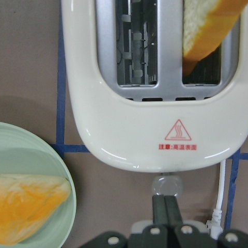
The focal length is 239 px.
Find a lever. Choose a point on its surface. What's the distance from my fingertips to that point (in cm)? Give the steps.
Where the fingertips would meet: at (164, 212), depth ≈ 16.0 cm
Lever: at (167, 184), depth ≈ 18.1 cm
Forward = object depth − fingertip depth = 18.1 − 16.0 = 2.1 cm
Right of the fingertips ≈ 0.4 cm
Down from the fingertips ≈ -1.3 cm
Total distance = √(forward² + right² + down²) = √(2.1² + 0.4² + (-1.3)²) = 2.5 cm
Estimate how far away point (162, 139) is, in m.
0.16
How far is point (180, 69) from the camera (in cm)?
15.5
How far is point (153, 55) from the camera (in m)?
0.17
